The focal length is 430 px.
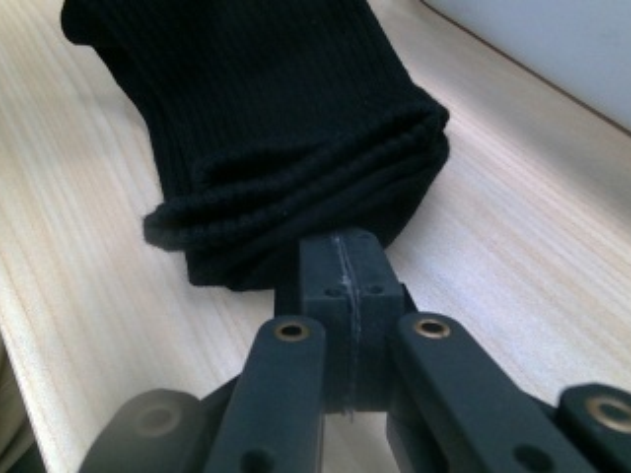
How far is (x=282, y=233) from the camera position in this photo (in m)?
0.090

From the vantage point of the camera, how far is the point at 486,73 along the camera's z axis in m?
0.159

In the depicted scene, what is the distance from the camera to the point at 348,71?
0.106m

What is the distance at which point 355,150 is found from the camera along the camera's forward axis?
9.2cm

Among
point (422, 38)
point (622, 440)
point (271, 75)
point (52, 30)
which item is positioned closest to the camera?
point (622, 440)

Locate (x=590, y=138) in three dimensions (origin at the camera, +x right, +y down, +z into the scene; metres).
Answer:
(0.088, -0.031, 0.140)

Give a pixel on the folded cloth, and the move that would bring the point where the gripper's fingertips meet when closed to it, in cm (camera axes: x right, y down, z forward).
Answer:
(275, 109), offset (-1.4, -3.8, -0.8)

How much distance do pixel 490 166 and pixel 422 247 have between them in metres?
0.037

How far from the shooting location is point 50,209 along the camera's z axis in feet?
0.467

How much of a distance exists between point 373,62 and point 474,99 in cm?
6.3

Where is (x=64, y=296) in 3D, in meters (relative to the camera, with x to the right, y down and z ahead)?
(-0.076, 0.018, 0.125)

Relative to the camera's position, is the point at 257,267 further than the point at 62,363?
No

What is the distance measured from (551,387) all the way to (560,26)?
106mm

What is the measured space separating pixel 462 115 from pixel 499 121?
0.040ft

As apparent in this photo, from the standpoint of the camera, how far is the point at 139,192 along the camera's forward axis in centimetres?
14.4

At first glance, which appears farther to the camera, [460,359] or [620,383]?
[620,383]

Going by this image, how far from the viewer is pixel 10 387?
27.5 centimetres

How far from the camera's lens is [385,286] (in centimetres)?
6.9
